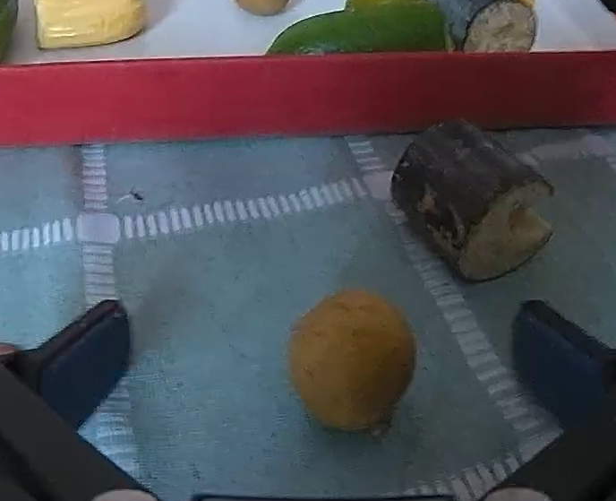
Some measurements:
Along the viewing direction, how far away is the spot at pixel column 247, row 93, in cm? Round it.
approximately 21 centimetres

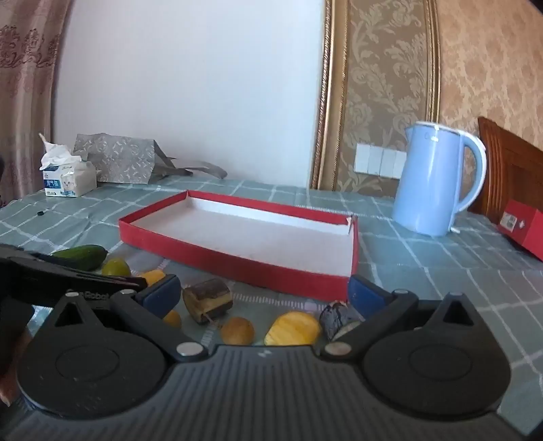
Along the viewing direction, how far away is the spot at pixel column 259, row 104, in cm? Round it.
approximately 79 centimetres

